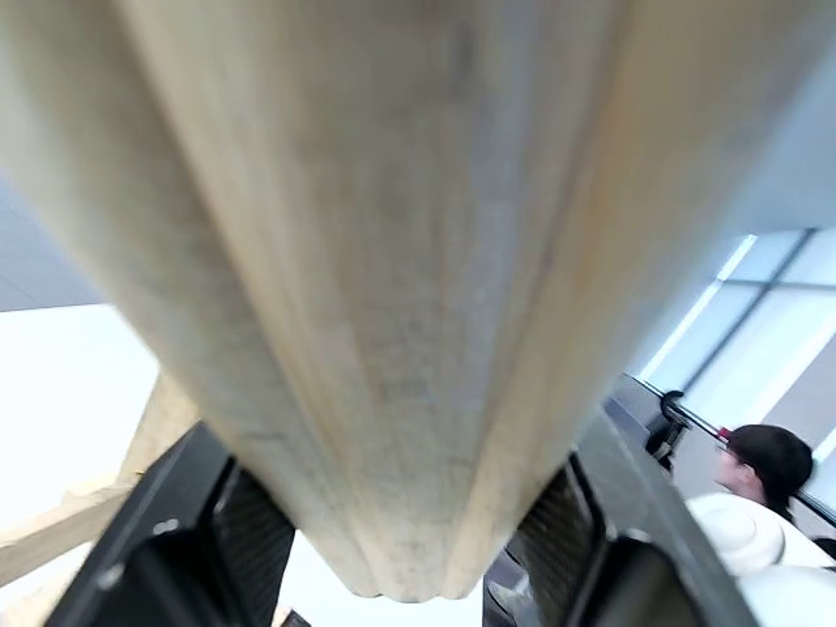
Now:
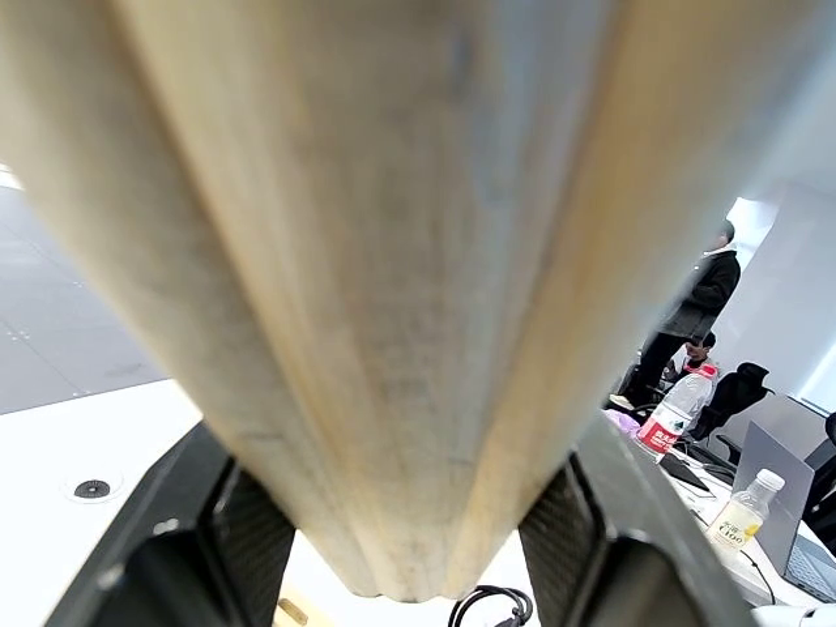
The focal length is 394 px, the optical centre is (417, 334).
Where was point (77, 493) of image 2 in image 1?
out of view
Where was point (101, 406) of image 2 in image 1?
out of view
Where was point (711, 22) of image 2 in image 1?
out of view
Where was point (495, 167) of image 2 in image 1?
moved
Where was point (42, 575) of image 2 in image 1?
out of view
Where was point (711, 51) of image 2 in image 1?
out of view
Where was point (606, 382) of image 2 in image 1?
on the gripper
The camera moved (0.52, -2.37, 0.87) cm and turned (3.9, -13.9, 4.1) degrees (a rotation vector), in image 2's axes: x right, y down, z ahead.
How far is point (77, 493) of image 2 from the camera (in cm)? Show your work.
In image 1: out of view, so can't triangulate
Estimated depth ≈ 38.8 cm
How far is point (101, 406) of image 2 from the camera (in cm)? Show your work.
In image 1: out of view, so can't triangulate
Estimated depth ≈ 49.9 cm
